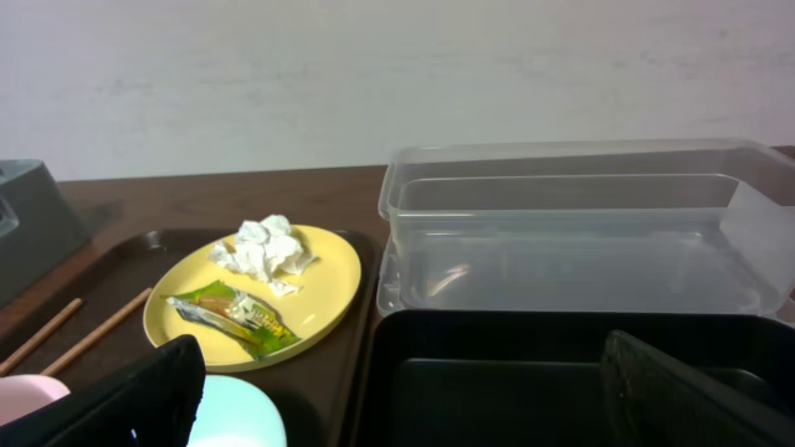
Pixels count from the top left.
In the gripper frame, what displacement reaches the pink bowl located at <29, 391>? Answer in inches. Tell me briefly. Shift 8.9 in left, 5.0 in down and 4.2 in forward.
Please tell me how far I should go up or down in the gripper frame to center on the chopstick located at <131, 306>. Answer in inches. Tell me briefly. Go 5.8 in down.
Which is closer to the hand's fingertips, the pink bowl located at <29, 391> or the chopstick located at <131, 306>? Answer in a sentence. The hand is nearer to either the pink bowl or the chopstick located at <131, 306>, and that one is the pink bowl.
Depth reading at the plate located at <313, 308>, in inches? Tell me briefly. The plate located at <313, 308> sits 13.7 in from the camera.
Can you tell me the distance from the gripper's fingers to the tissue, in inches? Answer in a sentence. The straight-line distance between the gripper tips and the tissue is 11.9 in.
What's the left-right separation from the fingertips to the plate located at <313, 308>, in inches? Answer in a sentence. The lateral move that lines the hand up with the plate located at <313, 308> is 2.8 in left.
